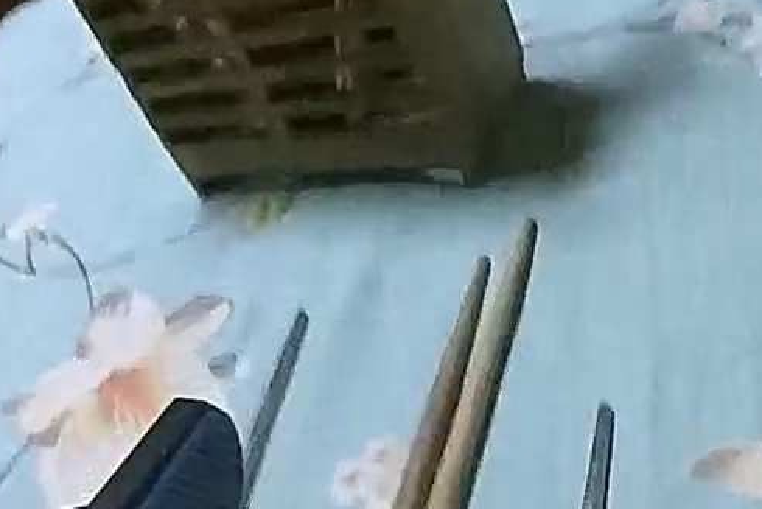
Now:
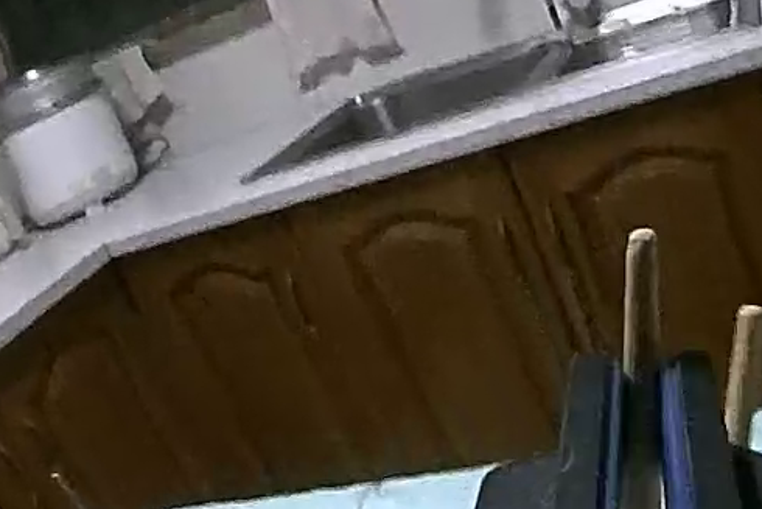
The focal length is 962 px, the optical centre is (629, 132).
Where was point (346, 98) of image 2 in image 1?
out of view
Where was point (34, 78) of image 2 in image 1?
out of view
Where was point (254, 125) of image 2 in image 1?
out of view
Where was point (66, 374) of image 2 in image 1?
out of view
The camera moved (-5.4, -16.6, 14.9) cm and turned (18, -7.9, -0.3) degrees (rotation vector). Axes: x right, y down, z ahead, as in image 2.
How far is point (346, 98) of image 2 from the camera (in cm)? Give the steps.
In image 1: out of view, so can't triangulate
Estimated depth ≈ 178.2 cm
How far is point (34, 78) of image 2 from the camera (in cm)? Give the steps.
In image 1: out of view, so can't triangulate
Estimated depth ≈ 161.6 cm
